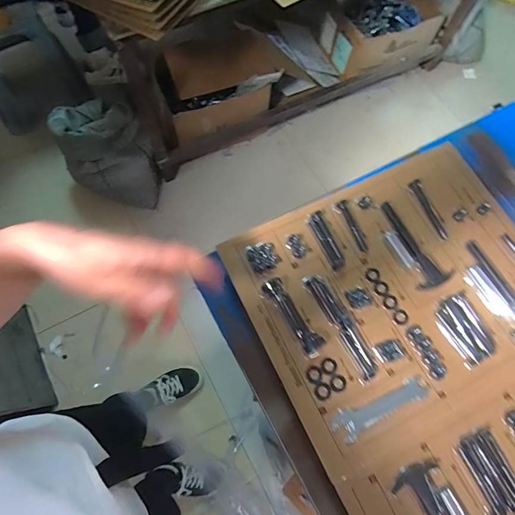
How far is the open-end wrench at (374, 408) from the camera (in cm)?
41.2
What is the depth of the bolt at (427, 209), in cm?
51.0
